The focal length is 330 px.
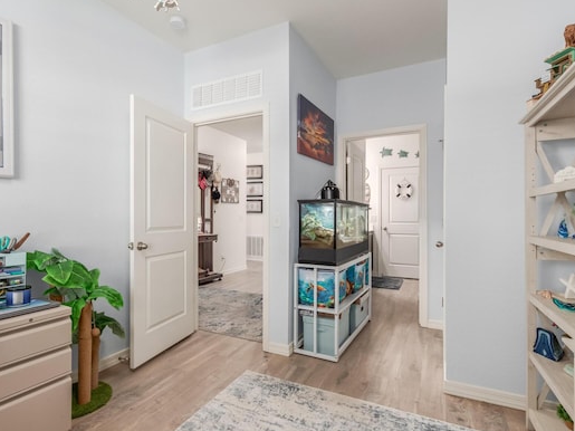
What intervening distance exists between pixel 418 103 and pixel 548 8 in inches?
61.5

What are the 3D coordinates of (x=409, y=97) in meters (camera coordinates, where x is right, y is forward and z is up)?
(1.25, 3.56, 1.23)

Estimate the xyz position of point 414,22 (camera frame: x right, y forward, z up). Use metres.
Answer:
(1.02, 2.77, 1.57)

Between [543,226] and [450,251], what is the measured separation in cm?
49

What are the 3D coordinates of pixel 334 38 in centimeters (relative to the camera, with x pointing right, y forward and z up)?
(41, 297, 157)

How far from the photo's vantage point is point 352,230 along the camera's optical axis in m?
3.06

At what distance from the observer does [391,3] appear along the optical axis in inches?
99.2

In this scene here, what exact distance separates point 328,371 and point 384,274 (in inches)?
150

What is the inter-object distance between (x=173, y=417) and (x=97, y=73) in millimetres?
2309

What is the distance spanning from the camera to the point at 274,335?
2.74 metres

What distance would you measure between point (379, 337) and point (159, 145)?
2.58 m

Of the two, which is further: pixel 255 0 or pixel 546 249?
pixel 255 0

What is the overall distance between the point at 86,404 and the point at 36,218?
3.76ft

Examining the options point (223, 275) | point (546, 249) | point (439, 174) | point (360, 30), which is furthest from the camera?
point (223, 275)

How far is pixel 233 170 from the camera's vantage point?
6.33 metres

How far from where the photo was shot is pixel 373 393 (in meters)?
2.16

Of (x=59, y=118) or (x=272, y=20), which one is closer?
(x=59, y=118)

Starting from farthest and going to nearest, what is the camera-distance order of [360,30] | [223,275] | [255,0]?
[223,275], [360,30], [255,0]

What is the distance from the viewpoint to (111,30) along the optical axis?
2.35m

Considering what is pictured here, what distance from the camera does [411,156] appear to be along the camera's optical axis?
234 inches

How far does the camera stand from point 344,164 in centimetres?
383

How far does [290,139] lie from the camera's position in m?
2.72
